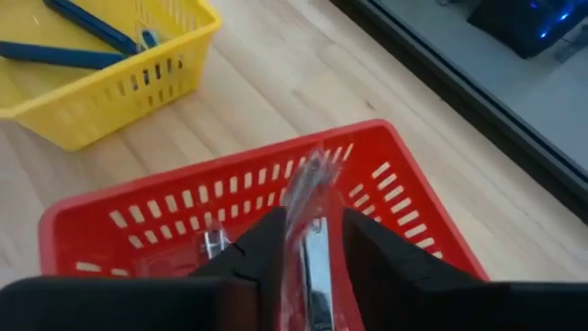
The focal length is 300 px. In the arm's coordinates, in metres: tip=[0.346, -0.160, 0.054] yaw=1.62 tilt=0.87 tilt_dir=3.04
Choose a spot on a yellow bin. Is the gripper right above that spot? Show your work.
Yellow bin: at (72, 104)
Going straight down, the gripper lands at: (294, 250)
Error right in the picture ≈ -0.108 m
Error up in the picture ≈ 0.051 m
Picture right, in the arm's axes = (cos(yaw), sin(yaw)) = (cos(1.62), sin(1.62)) = (-0.049, 0.999)
Picture up, in the arm's axes = (-sin(yaw), cos(yaw)) = (-0.999, -0.049)
Move = error right * picture right + error up * picture up = -0.108 * (-0.049, 0.999) + 0.051 * (-0.999, -0.049) = (-0.046, -0.110) m
New position = tip + move = (0.346, -0.160) + (-0.046, -0.110) = (0.300, -0.270) m
Length of the move = sqrt((-0.046)^2 + (-0.110)^2) = 0.119 m
Lined up (within 0.02 m)? 0.119 >= 0.02, so no
